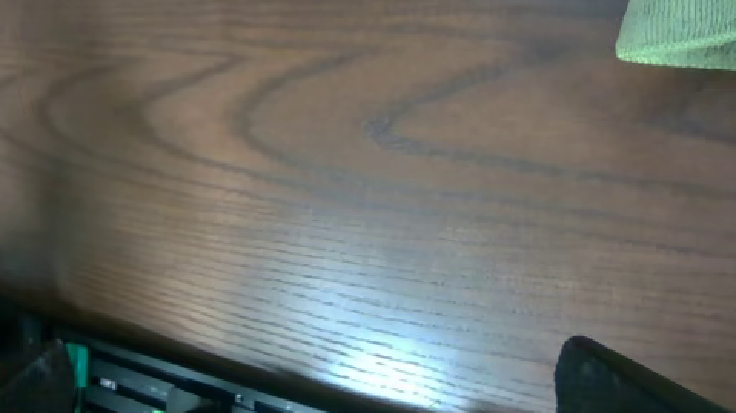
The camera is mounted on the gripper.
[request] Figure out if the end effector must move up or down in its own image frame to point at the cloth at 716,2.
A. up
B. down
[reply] A
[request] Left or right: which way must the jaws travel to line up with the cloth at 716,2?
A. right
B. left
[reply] A
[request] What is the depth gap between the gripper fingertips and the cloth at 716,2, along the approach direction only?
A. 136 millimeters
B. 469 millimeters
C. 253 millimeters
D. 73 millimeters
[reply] A
